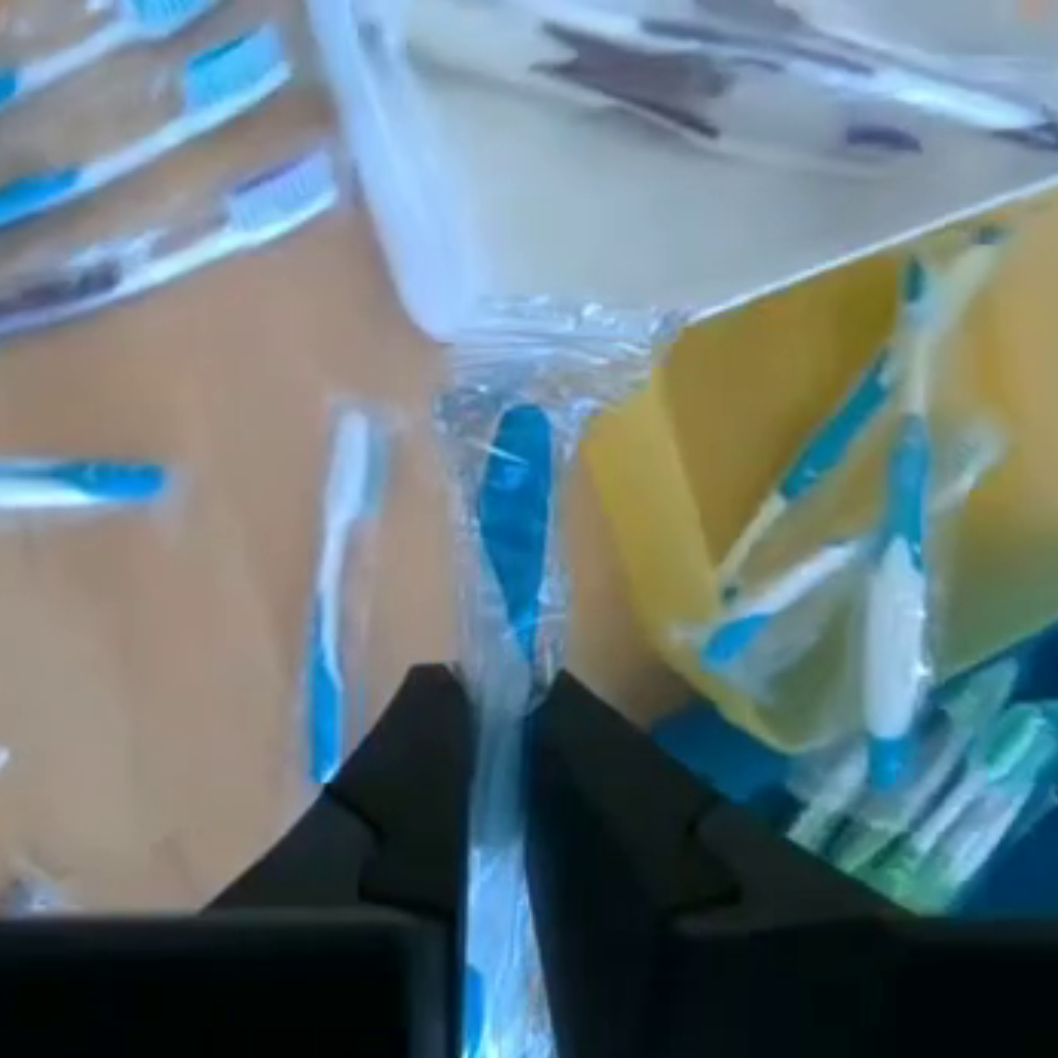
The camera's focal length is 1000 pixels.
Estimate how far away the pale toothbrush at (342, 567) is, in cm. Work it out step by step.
Actual span ≈ 11.3 cm
Edge pixels: (312, 781), (364, 414)
Apparent span = √((364 − 312)² + (781 − 414)²) = 371 px
Distance = focal length × actual span / apparent span = 1000 × 11.3 / 371 = 30.5 cm
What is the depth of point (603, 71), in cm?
28.1
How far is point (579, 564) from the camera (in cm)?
32.3
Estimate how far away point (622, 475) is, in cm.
29.3
